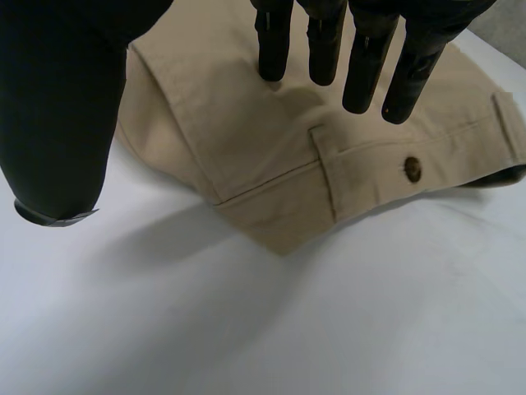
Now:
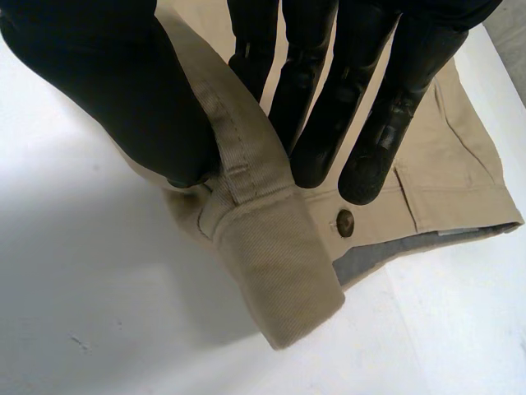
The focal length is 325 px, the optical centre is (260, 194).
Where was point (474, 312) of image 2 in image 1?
out of view
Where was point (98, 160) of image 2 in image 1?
[173, 303]
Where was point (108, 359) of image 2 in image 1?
out of view
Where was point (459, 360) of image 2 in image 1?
out of view
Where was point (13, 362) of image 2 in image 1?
out of view
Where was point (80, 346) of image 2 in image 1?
out of view
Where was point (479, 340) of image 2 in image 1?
out of view
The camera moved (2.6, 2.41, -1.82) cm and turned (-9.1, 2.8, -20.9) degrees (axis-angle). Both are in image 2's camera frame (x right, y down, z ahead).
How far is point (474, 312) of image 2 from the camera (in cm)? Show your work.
Same point in image 1: out of view, so can't triangulate
Estimated depth: about 29.2 cm
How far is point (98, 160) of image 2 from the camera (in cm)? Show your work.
Same point in image 1: (173, 303)
Lens distortion: small
With the camera's turn undone = (173, 303) rotated by (9.1, -2.8, 20.9) degrees = (135, 211)
Shift in y = 211 - 160 = 51 px
Pixels from centre = 211 - 194 = 17 px
Depth = (focal length * move down - pixels from centre * move ahead) / shift = (325 * 2.41 - 17 * (-1.82)) / 51 = (783.25 - (-30.94)) / 51 = 814.19 / 51 = 16.0 cm
